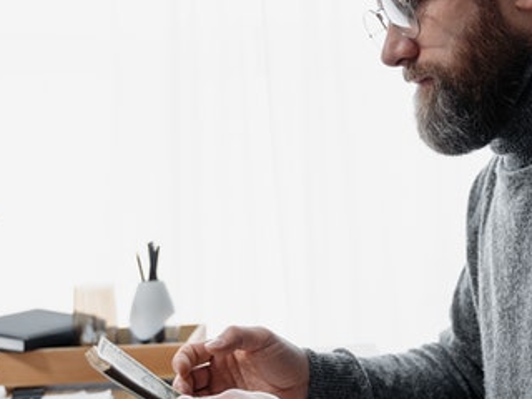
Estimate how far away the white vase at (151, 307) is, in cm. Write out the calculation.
Opposite edges: (151, 280), (151, 341)
Physical span ≈ 11.1 cm
Span in pixels = 341 - 280 = 61 px
Focal length ≈ 880 px
Depth = focal length × physical span / span in pixels = 880 × 11.1 / 61 = 160.1 cm
